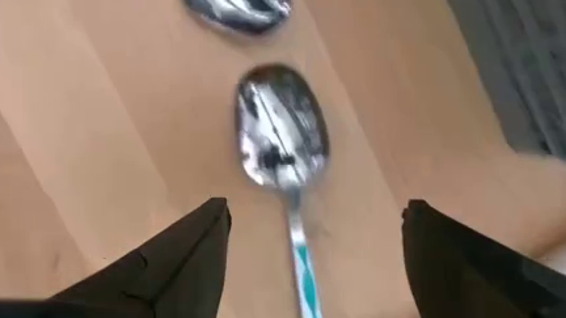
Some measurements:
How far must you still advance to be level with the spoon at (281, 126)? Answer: 8.8 centimetres.
